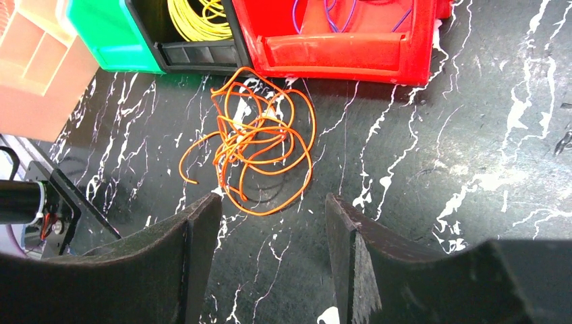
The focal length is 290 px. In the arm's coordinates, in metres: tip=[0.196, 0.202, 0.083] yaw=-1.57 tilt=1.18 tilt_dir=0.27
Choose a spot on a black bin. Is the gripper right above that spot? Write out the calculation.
Black bin: pixel (217, 57)
Going straight down, the gripper lands at: (328, 208)
Gap right in the image ≈ -0.073 m
Gap up in the image ≈ 0.122 m
Image right, in the arm's axes = (cos(yaw), sin(yaw)) = (cos(-1.57), sin(-1.57)) = (0.001, -1.000)
Image up, in the arm's axes = (-sin(yaw), cos(yaw)) = (1.000, 0.001)
Move = gap right · image right + gap up · image up = -0.073 · (0.001, -1.000) + 0.122 · (1.000, 0.001) = (0.122, 0.073) m
Target = tip + move = (0.196, 0.202) + (0.122, 0.073) = (0.318, 0.275) m
Length of the move = √(0.122² + 0.073²) = 0.142 m
Lined up (within 0.02 m)? 0.142 ≥ 0.02, so no
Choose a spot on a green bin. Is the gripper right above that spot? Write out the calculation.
Green bin: pixel (106, 27)
Going straight down, the gripper lands at: (328, 208)
Gap right in the image ≈ -0.241 m
Gap up in the image ≈ 0.212 m
Image right, in the arm's axes = (cos(yaw), sin(yaw)) = (cos(-1.57), sin(-1.57)) = (0.001, -1.000)
Image up, in the arm's axes = (-sin(yaw), cos(yaw)) = (1.000, 0.001)
Move = gap right · image right + gap up · image up = -0.241 · (0.001, -1.000) + 0.212 · (1.000, 0.001) = (0.212, 0.241) m
Target = tip + move = (0.196, 0.202) + (0.212, 0.241) = (0.408, 0.443) m
Length of the move = √(0.212² + 0.241²) = 0.321 m
Lined up (within 0.02 m)? 0.321 ≥ 0.02, so no
